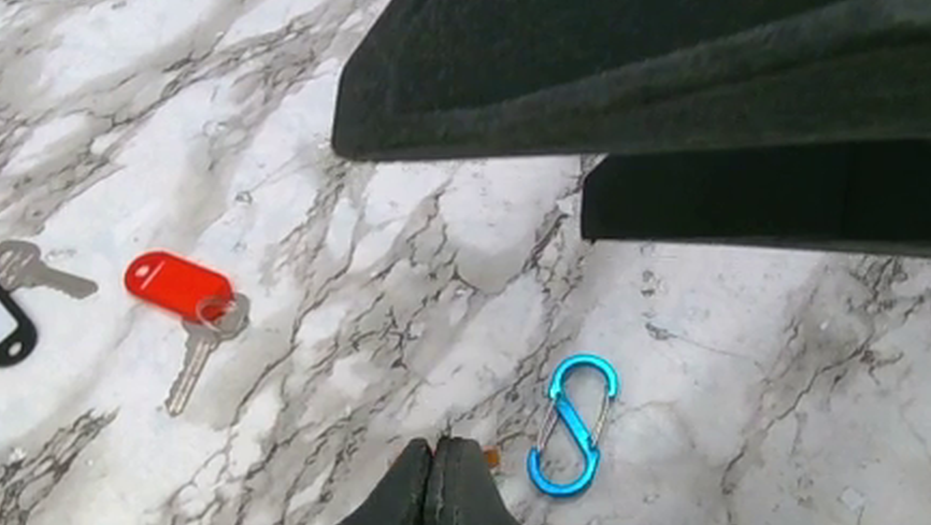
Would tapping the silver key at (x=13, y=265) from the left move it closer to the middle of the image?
yes

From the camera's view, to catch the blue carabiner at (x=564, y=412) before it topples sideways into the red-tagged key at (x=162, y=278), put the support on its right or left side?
left

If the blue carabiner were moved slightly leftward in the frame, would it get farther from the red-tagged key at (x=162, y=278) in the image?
no

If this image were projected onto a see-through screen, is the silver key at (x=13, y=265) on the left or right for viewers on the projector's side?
left

